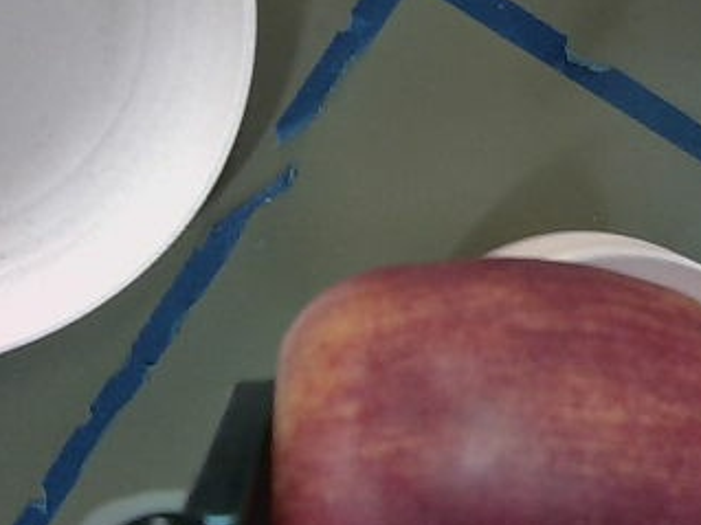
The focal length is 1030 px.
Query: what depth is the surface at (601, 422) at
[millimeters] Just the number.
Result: 128
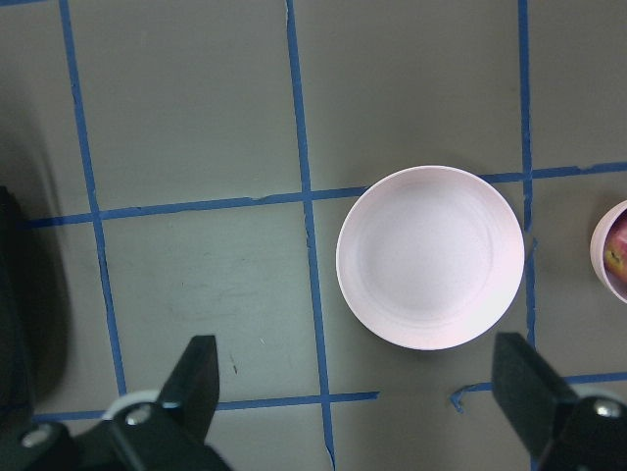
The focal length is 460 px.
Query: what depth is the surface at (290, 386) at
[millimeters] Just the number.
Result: 535
